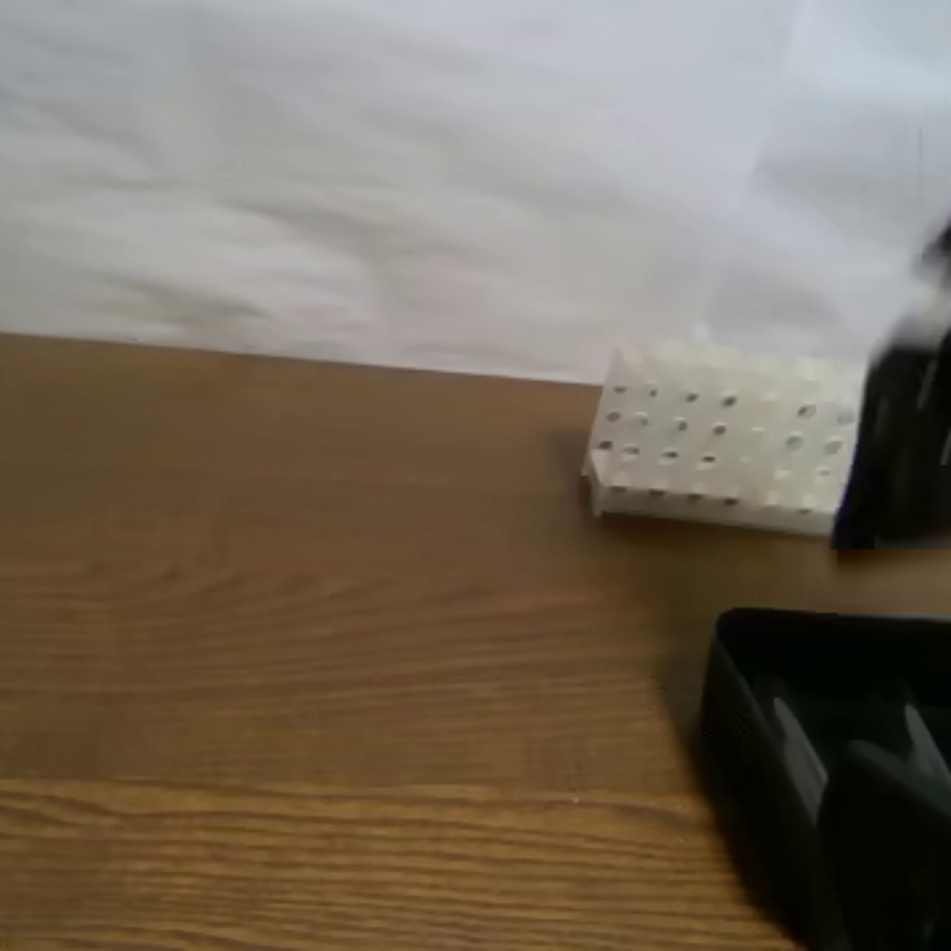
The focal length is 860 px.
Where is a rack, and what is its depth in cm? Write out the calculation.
Pixel: (733, 439)
Edge pixels: (712, 523), (730, 346)
Apparent size = sqrt((730 - 712)**2 + (523 - 346)**2) = 178 px
Actual size ~ 10.2 cm
Depth = focal length * actual size / apparent size = 860 * 10.2 / 178 = 49.3 cm
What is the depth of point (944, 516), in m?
0.27
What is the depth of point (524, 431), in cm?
57.1
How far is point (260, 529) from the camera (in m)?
0.44
